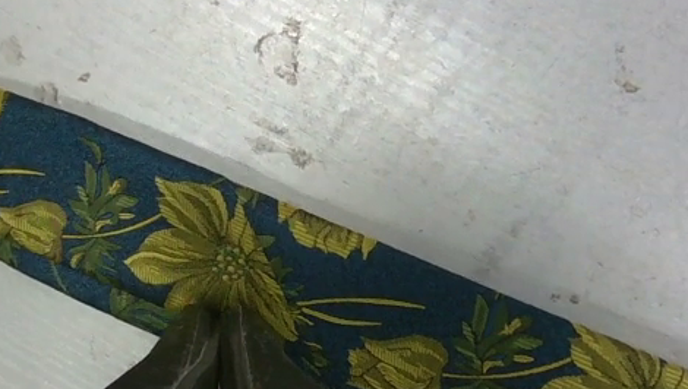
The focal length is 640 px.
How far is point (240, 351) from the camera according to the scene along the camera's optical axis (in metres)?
0.109

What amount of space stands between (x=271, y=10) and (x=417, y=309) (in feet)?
0.246

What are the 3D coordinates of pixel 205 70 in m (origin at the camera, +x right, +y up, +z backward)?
(-0.033, 0.029, -0.149)

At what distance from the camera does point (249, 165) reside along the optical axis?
150 millimetres

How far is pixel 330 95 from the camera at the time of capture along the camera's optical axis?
0.485 feet

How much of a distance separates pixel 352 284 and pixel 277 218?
23 millimetres

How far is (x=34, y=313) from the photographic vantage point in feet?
0.506

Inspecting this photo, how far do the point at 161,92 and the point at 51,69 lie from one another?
0.029 meters

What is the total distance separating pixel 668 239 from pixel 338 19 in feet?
0.278

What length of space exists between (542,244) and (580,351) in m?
0.024

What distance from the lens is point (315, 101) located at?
148mm

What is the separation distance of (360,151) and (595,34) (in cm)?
5.3

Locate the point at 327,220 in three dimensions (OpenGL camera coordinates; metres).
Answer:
(-0.004, -0.006, -0.149)

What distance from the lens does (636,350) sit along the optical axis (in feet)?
0.479

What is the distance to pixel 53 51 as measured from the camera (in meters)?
0.150

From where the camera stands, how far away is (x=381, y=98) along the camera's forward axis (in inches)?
5.81

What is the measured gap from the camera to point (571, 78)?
5.75 inches

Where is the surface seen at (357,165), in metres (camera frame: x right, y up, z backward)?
(0.003, 0.006, -0.149)
